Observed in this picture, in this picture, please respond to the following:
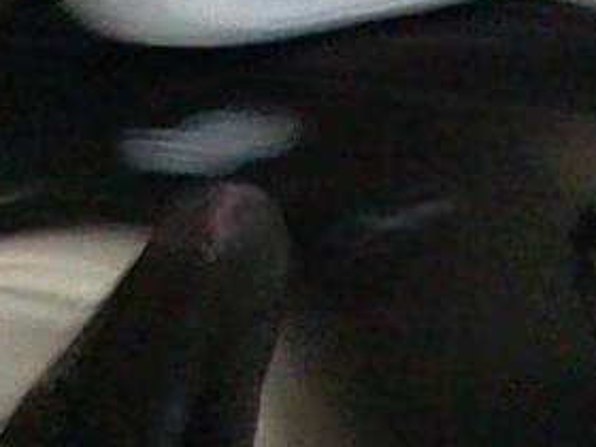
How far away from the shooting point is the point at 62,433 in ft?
0.218

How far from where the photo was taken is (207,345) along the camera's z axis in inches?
2.90

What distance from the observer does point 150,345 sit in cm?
7.1

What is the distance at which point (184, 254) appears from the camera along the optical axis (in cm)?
8.1
